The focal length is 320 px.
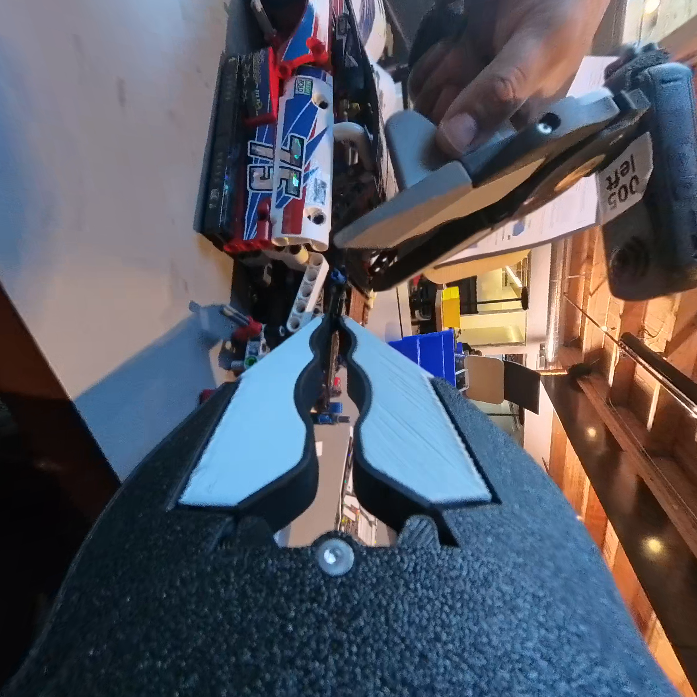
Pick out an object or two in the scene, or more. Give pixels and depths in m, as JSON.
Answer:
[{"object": "wood wall", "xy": [641, 429], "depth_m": 4.964}, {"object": "white holed beam", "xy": [306, 292], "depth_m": 0.152}]

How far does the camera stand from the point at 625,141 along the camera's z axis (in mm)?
174

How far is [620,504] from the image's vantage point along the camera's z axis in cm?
414.5

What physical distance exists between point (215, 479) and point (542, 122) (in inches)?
7.07

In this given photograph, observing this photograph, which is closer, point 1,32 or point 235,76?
point 1,32

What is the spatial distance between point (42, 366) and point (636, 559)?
520.4cm

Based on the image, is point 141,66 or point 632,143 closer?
point 141,66

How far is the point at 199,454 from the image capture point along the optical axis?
71mm

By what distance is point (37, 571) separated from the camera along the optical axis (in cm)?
8.1

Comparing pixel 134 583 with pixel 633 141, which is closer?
pixel 134 583

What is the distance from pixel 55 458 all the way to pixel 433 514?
0.347 ft

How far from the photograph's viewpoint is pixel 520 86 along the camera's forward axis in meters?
0.15

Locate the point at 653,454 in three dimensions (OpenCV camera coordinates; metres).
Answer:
(4.224, 1.500, 4.622)

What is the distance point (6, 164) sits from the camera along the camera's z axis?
75 mm

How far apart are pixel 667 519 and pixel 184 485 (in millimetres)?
5706

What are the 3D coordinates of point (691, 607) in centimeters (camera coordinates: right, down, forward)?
(319.5, 244.0, 310.6)

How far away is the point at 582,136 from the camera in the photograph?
0.15 metres

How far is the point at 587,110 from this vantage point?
142mm
